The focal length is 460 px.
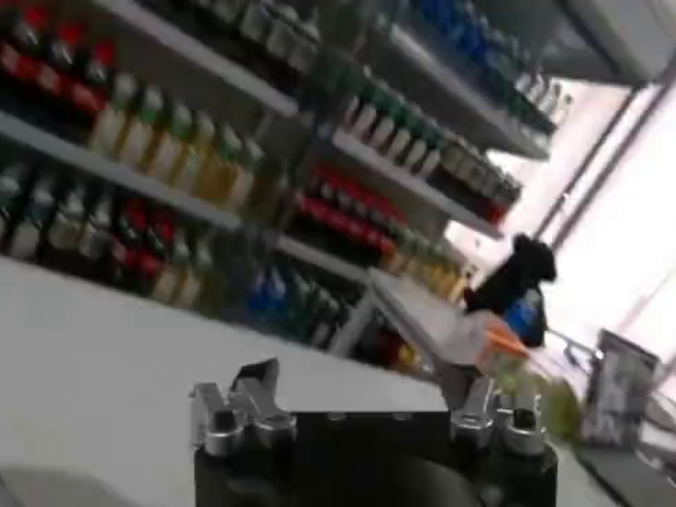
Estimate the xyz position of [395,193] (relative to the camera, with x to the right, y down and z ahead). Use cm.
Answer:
(23.6, -24.5, 186.9)

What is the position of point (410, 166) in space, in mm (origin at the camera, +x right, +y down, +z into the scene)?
(245, -294, 1537)

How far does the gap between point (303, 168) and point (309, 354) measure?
67.4 cm

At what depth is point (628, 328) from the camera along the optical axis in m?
3.347

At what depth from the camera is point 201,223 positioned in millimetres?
1463

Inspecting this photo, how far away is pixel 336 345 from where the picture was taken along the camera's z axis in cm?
142.5

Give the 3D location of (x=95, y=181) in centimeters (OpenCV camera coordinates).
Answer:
(-70.3, -20.9, 130.6)

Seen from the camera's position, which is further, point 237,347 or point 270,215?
point 270,215

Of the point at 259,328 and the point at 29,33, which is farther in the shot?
the point at 259,328

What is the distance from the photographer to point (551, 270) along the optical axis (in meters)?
1.580

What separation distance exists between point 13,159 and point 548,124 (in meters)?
1.741

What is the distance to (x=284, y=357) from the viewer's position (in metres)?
0.581

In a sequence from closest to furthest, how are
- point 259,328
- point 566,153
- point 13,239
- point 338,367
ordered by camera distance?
point 338,367
point 13,239
point 259,328
point 566,153

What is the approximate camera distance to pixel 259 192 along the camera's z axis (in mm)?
1298

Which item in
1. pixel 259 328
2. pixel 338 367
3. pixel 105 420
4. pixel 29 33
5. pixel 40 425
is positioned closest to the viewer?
pixel 40 425

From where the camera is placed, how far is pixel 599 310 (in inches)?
129.08

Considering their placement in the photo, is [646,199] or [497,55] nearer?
[497,55]

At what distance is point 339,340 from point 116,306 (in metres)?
0.999

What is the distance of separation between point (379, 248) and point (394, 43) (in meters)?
0.648

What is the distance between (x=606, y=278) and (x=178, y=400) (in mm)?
3445

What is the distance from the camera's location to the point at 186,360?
0.464 metres

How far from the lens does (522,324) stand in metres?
1.233

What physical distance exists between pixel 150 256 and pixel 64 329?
2.917 ft
